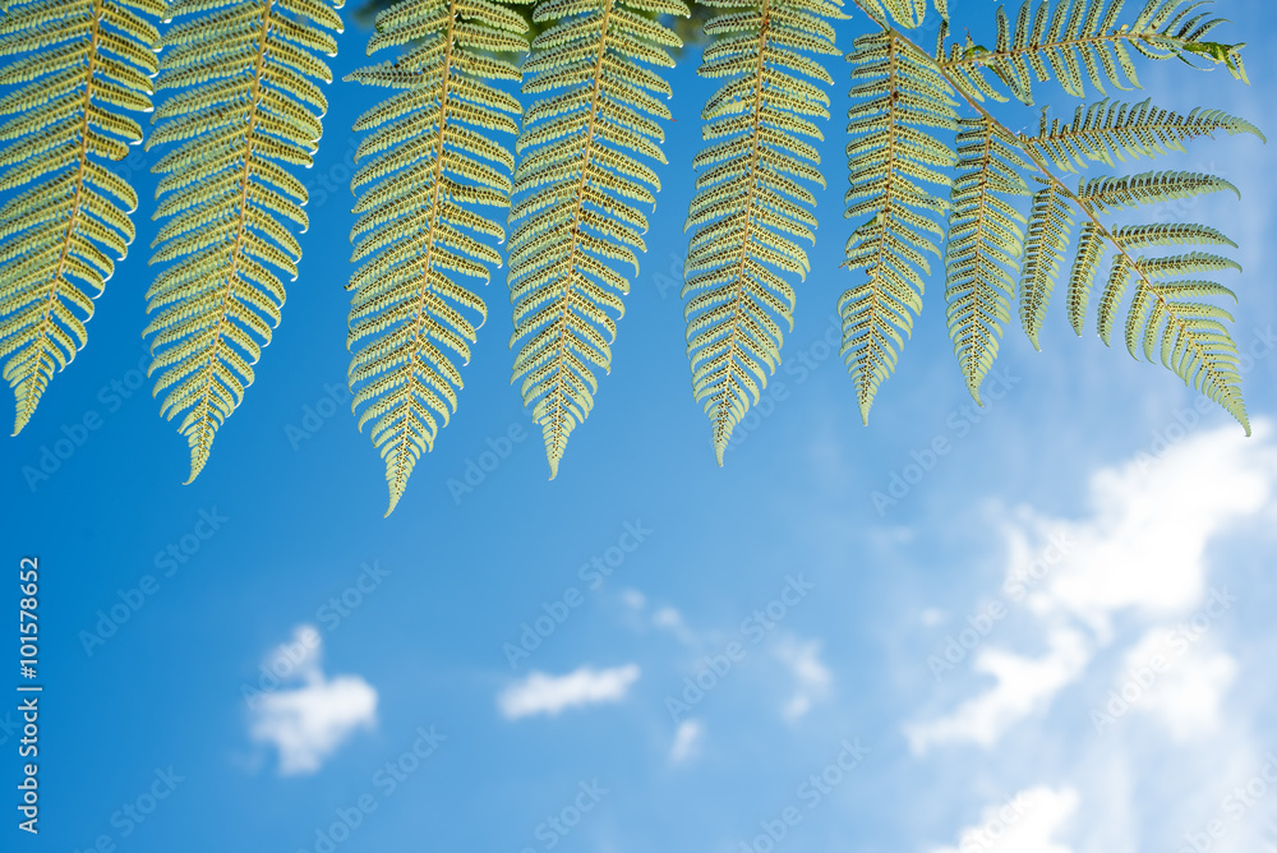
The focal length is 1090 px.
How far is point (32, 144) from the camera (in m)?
0.440
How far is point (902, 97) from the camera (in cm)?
51.6
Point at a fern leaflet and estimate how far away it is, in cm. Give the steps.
Pixel: (891, 199)
Opposite edges: (865, 418), (903, 42)
Span in the image = √((903 - 865)² + (418 - 42)²) = 378 px
True span ≈ 18.0 cm
Distance = focal length · true span / span in the image = 1090 · 18.0 / 378 = 51.9 cm
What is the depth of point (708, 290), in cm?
49.9
